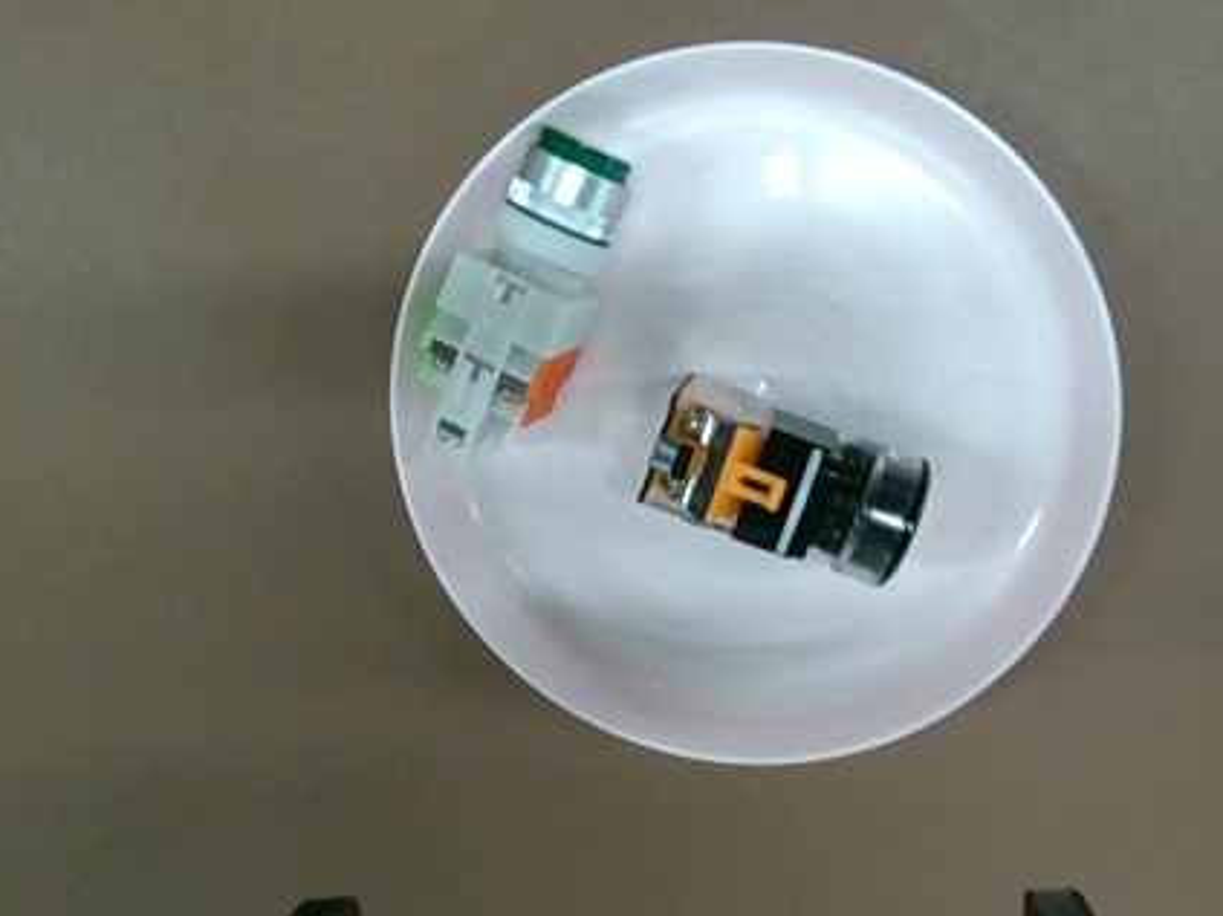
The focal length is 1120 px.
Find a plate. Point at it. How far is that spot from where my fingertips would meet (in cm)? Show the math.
Where the fingertips would meet: pixel (693, 914), depth ≈ 16.4 cm
Plate: pixel (839, 249), depth ≈ 28.3 cm
Forward = object depth - fingertip depth = 28.3 - 16.4 = 11.9 cm
Right of the fingertips ≈ 2.9 cm
Down from the fingertips ≈ -12.5 cm
Total distance = √(forward² + right² + down²) = √(11.9² + 2.9² + (-12.5)²) = 17.5 cm
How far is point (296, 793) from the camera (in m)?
0.34
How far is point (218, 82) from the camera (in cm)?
28.4
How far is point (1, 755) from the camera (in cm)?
34.0
